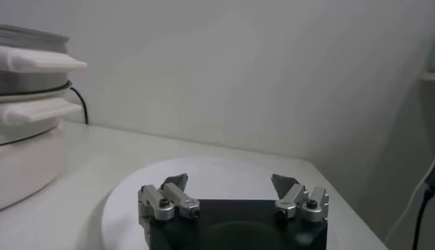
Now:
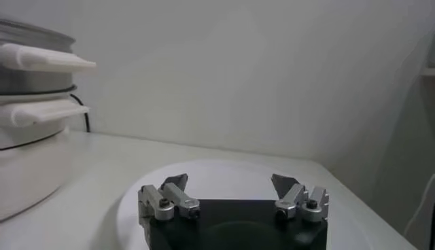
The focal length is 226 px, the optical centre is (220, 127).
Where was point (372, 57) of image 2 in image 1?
[370, 59]
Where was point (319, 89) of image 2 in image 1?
[314, 89]
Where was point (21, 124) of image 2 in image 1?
[13, 123]
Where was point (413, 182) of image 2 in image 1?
[404, 185]
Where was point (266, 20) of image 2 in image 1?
[264, 18]
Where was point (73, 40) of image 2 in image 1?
[67, 39]
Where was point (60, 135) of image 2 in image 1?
[54, 131]
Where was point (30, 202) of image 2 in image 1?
[24, 195]
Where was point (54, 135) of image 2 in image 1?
[48, 131]
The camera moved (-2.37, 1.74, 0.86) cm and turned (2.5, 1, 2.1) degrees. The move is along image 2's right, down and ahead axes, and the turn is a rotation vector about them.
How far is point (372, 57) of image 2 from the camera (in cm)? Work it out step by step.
Same point in image 1: (370, 59)
Lens distortion: small
Corrected for the turn = (370, 59) rotated by (-2.5, -1, -2.1) degrees = (360, 65)
Parallax in x = 360 - 372 = -12 px
Pixels from centre = 360 - 220 = 140 px
Depth = (focal length · move right - pixels from centre · move ahead) / parallax = (226 · (-2.37) - 140 · 0.86) / (-12) = (-535.62 - 120.4) / (-12) = -656.02 / (-12) = 54.7 cm
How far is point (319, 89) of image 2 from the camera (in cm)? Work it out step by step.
Same point in image 1: (314, 89)
Lens distortion: small
Corrected for the turn = (314, 89) rotated by (-2.5, -1, -2.1) degrees = (308, 96)
Parallax in x = 308 - 319 = -11 px
Pixels from centre = 308 - 220 = 88 px
Depth = (focal length · move right - pixels from centre · move ahead) / parallax = (226 · (-2.37) - 88 · 0.86) / (-11) = (-535.62 - 75.68) / (-11) = -611.3 / (-11) = 55.6 cm
